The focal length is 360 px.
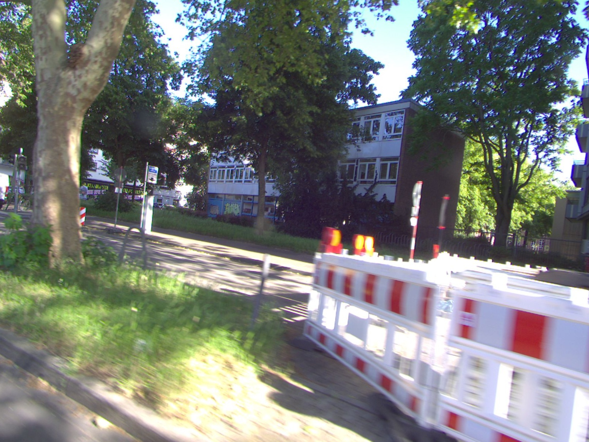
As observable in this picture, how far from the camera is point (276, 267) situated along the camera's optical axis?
39.5 ft

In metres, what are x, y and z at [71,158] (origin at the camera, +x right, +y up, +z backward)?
(-3.29, 0.89, -5.50)

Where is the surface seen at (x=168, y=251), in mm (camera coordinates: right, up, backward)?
(-4529, -1064, -13216)

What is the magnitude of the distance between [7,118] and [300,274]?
32.2 m

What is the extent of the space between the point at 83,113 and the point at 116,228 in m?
15.1

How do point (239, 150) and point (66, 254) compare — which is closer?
point (66, 254)

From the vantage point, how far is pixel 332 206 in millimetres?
24901

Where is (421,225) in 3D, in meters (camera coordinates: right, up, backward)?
(11.38, -0.44, -32.12)

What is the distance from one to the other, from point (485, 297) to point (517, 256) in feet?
81.6

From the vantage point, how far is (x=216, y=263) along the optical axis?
11.6m

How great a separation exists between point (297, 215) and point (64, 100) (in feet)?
76.1

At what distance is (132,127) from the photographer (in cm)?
2498

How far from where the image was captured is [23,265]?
16.2 ft

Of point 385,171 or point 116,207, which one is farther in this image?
point 385,171

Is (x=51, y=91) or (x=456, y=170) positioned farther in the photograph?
(x=456, y=170)

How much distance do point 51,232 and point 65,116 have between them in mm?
1615

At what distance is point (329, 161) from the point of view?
2005 cm

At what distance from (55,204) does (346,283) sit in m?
4.38

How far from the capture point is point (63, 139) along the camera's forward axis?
538 centimetres

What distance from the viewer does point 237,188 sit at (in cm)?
4779

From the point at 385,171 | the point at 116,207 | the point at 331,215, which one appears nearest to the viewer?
the point at 331,215

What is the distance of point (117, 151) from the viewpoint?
1078 inches

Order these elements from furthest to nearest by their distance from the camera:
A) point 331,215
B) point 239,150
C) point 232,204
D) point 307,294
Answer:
point 232,204
point 331,215
point 239,150
point 307,294
